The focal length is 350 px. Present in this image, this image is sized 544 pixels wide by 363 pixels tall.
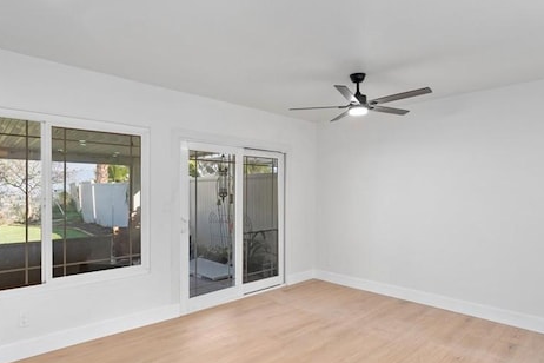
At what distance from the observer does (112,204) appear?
3752 millimetres

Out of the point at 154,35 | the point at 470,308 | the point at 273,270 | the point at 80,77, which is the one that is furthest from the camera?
the point at 273,270

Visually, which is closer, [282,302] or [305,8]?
[305,8]

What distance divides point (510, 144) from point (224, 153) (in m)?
3.42

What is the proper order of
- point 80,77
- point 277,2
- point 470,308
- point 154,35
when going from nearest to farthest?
point 277,2 < point 154,35 < point 80,77 < point 470,308

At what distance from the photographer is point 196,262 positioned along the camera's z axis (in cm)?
441

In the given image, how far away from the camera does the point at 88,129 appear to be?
3.58 m

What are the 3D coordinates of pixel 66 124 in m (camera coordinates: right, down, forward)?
(-1.99, -0.55, 3.42)

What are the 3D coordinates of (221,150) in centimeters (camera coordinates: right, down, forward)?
(-67, -42, 472)

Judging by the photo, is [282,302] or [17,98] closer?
[17,98]

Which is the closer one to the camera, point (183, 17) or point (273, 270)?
point (183, 17)

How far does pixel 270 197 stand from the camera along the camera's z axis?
5.46 meters

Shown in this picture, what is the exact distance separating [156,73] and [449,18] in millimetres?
2670

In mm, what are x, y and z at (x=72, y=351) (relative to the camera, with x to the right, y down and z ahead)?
(-1825, 1558, 3158)

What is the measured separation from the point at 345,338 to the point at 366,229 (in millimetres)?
2051

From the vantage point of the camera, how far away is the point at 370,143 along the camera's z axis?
17.1 ft

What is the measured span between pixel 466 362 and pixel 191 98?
156 inches

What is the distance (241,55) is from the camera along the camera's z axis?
3144mm

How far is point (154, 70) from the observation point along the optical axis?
3.50 m

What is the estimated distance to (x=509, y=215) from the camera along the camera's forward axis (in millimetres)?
3892

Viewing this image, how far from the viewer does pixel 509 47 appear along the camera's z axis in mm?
2915

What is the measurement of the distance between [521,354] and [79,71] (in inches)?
195

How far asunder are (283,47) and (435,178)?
2.76 metres
